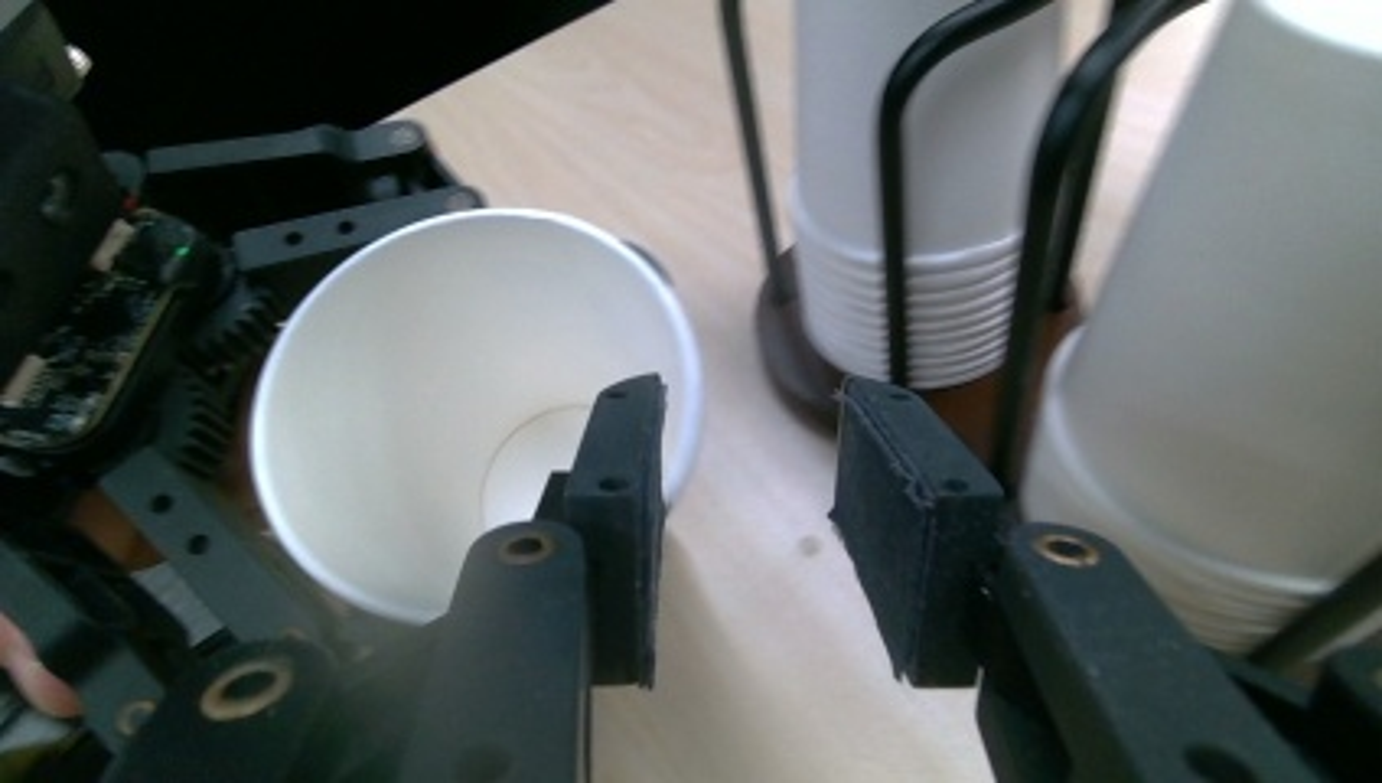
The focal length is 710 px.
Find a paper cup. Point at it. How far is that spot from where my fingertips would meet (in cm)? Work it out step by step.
Where the fingertips would meet: at (745, 432), depth ≈ 11.2 cm
Paper cup: at (454, 347), depth ≈ 14.8 cm
Ahead = object depth − fingertip depth = 14.8 − 11.2 = 3.6 cm
Right of the fingertips ≈ -5.8 cm
Down from the fingertips ≈ -1.6 cm
Distance = √(ahead² + right² + down²) = √(3.6² + (-5.8)² + (-1.6)²) = 7.0 cm
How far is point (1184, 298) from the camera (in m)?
0.11
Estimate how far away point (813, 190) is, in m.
0.19
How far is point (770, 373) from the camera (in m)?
0.25
